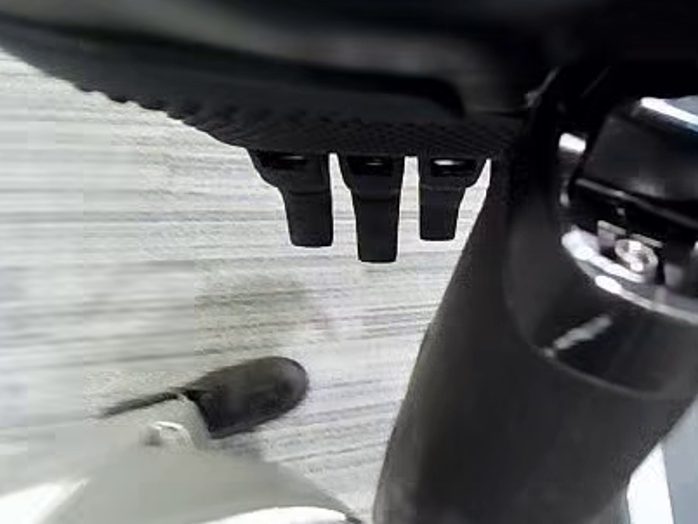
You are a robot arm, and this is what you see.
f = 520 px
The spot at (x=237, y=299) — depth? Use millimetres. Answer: 597 millimetres
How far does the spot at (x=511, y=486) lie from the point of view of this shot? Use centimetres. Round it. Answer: 8 centimetres
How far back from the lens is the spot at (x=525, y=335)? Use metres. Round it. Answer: 0.07 metres
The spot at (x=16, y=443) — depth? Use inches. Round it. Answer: 22 inches
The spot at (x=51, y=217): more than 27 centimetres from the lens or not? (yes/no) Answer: yes
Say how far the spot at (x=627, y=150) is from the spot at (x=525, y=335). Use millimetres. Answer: 29 millimetres
